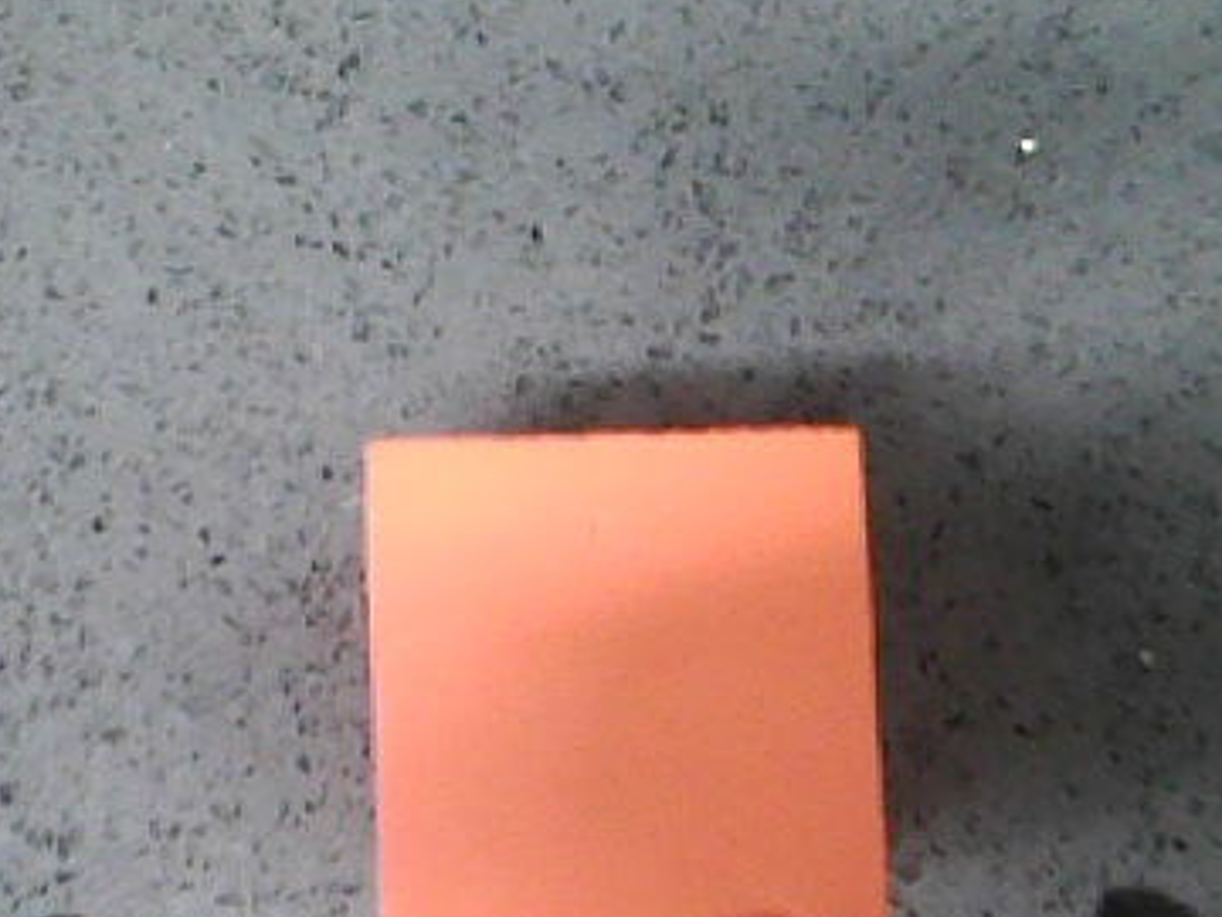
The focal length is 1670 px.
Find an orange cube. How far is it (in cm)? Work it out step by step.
Location: (626, 701)
Opposite edges: (376, 706), (874, 686)
Apparent size = √((874 - 376)² + (706 - 686)²) = 498 px
Real size ≈ 5.9 cm
Distance from the camera = focal length · real size / apparent size = 1670 · 5.9 / 498 = 19.8 cm
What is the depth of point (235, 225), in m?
0.261
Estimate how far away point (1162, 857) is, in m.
0.256
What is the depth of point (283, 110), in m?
0.264
